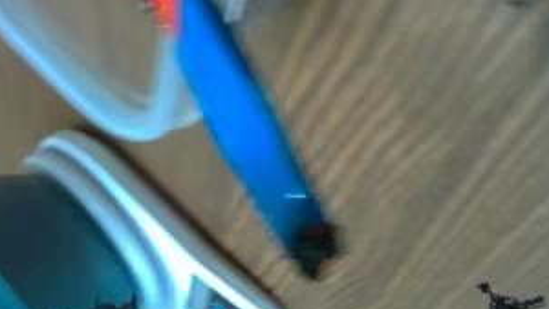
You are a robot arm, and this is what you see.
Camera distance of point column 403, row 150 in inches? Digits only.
8.3
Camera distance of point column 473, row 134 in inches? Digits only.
7.2
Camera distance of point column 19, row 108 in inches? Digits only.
19.7
